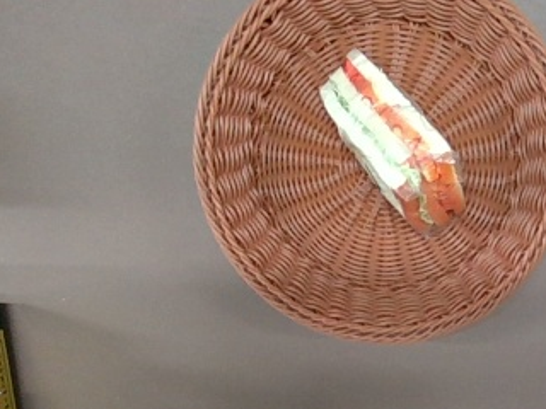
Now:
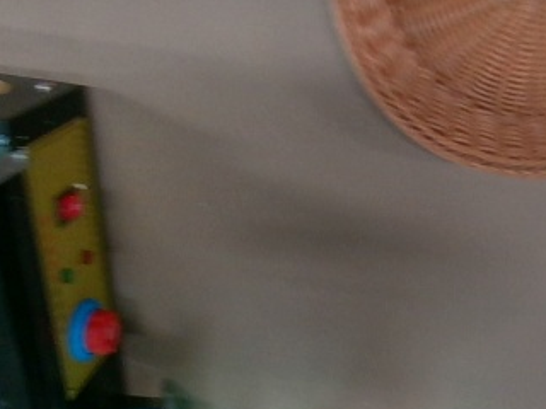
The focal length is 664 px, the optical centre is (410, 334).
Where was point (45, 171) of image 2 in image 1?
out of view
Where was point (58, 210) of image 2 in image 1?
out of view
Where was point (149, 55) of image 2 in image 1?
[61, 271]
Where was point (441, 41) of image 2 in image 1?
[311, 233]
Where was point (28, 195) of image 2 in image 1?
out of view
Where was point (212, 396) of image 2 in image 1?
out of view
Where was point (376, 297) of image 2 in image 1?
out of view
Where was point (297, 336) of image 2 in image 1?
out of view
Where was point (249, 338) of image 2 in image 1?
out of view
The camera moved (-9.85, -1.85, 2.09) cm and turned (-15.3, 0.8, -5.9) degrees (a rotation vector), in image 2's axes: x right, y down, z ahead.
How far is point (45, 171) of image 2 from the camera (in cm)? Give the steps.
Same point in image 1: out of view, so can't triangulate
Depth ≈ 50.1 cm
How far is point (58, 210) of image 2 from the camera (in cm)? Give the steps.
Same point in image 1: out of view, so can't triangulate
Depth ≈ 52.7 cm
